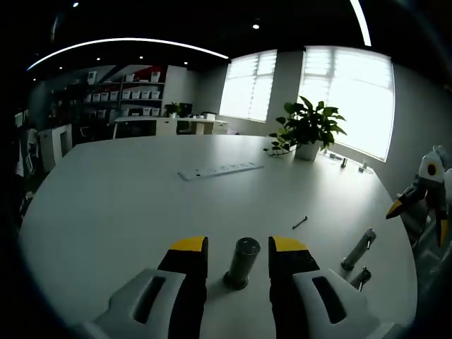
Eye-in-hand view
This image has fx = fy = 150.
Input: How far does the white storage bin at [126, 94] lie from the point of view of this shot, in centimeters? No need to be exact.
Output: 329 cm
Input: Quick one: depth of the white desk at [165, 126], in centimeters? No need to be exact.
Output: 245 cm
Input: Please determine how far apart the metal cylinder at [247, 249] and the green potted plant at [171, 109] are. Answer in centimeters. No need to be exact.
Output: 332 cm
